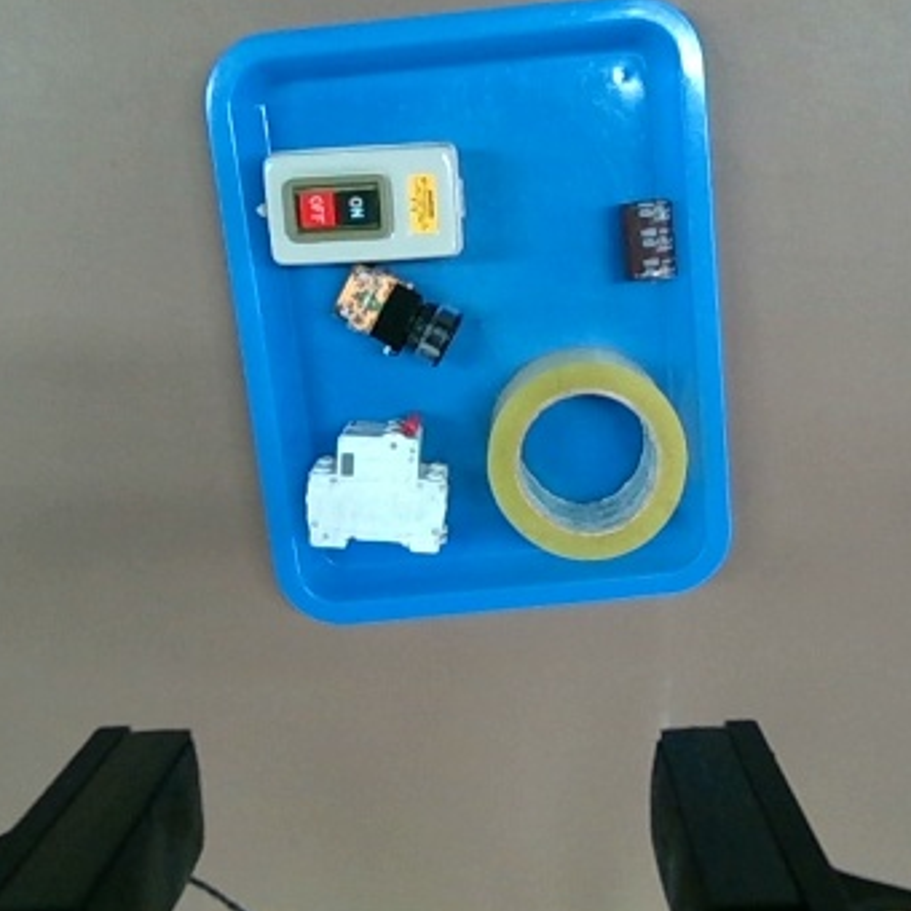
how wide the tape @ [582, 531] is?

It's about 4.2 in across.

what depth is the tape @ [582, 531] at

Depth: 22.9 in.

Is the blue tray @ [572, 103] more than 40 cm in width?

No

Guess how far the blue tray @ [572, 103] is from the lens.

Close to 22.6 in.

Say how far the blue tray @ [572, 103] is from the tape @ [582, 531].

Estimated: 9.4 in.

